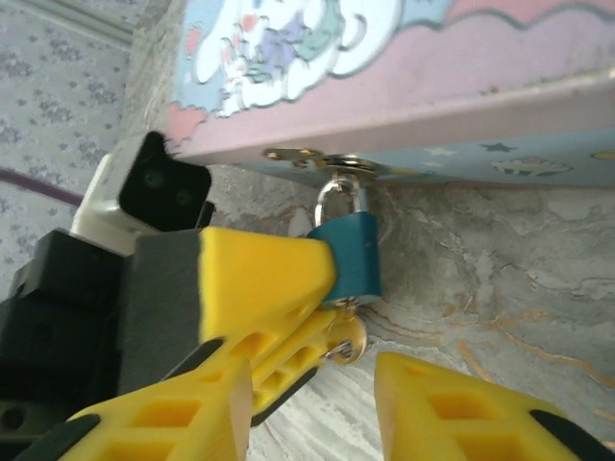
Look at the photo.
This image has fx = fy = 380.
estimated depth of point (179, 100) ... 0.16m
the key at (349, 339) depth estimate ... 0.13m
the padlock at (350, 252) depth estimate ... 0.10m
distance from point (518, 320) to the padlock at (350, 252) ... 0.06m
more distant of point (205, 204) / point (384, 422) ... point (205, 204)
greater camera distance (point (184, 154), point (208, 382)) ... point (184, 154)
